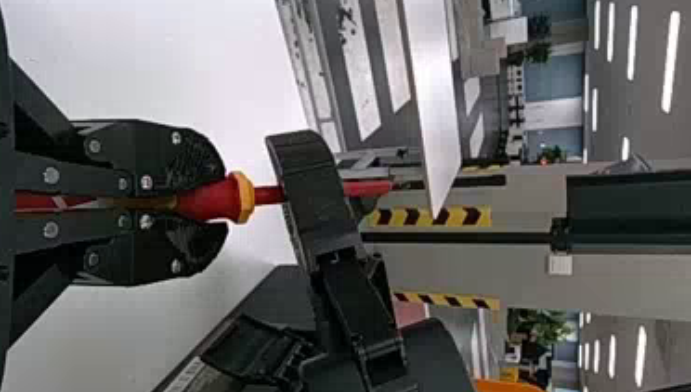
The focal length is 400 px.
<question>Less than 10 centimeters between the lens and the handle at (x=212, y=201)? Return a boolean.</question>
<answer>false</answer>
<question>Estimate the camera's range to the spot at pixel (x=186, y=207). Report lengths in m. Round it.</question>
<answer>approx. 0.17 meters</answer>
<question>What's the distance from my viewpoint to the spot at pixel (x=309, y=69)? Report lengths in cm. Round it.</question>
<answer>approx. 202 centimeters</answer>
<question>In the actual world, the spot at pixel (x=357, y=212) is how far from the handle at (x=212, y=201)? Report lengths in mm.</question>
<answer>approx. 2350 millimeters</answer>
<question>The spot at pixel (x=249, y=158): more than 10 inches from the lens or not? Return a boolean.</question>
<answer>true</answer>
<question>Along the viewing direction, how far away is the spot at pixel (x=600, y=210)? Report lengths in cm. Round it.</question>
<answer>approx. 149 centimeters</answer>
